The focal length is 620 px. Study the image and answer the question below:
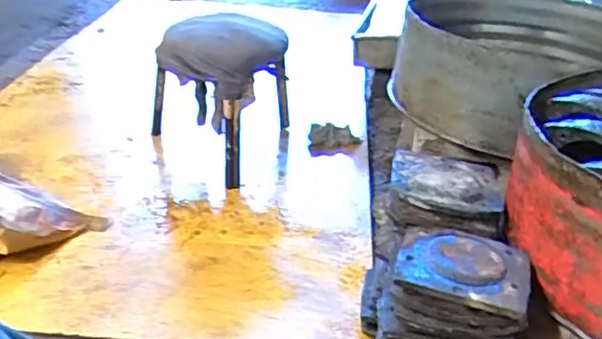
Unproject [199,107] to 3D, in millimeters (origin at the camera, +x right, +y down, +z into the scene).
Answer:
(-219, -134, 1350)

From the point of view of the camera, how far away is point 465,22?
1.339 meters

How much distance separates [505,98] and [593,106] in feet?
0.720

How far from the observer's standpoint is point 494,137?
1.115 m

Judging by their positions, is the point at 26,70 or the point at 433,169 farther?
the point at 26,70

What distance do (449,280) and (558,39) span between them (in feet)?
2.599

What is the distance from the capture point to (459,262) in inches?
30.35

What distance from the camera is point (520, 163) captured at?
847 millimetres

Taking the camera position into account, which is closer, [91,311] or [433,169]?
[433,169]

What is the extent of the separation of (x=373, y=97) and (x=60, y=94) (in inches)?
32.25

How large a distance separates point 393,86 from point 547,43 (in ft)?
1.125

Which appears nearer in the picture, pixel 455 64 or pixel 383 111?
pixel 455 64

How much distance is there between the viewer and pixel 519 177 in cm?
84.6

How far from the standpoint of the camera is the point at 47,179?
1.338 m

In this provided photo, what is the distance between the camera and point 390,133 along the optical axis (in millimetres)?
1564

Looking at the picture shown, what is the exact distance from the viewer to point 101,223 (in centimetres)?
121.6

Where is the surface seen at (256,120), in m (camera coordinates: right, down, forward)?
(-0.101, -0.112, 1.428)

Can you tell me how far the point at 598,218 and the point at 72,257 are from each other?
86.7 centimetres

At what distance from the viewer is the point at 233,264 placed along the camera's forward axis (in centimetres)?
113.9

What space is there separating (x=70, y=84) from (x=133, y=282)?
80.1 cm

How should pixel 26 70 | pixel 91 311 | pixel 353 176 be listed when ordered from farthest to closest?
pixel 26 70
pixel 353 176
pixel 91 311

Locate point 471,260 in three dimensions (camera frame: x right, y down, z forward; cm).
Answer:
(21.2, 11.3, 77.4)

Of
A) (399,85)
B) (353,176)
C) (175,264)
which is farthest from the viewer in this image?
(353,176)
